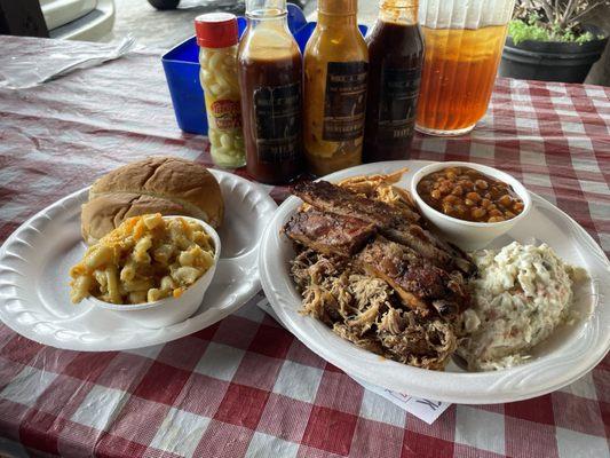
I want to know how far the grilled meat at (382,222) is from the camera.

It's roughly 444 mm from the lens.

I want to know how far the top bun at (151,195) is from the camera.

It's roughly 505 mm from the lens.

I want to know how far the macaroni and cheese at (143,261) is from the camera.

It's roughly 412 mm from the lens.

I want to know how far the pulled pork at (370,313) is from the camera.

It's roughly 394 mm from the lens.

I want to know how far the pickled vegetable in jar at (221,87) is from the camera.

It's roughly 563 mm from the lens.

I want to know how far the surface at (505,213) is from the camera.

It's roughly 471 mm from the lens.

